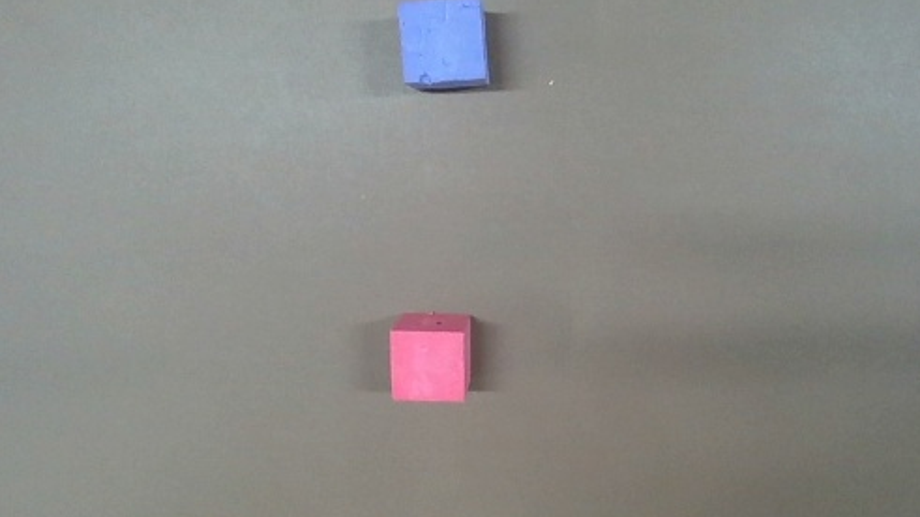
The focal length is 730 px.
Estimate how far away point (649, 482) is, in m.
0.660
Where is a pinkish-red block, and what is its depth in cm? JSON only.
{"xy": [428, 358], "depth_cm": 58.4}
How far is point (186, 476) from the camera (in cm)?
67.8
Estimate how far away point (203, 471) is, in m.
0.676
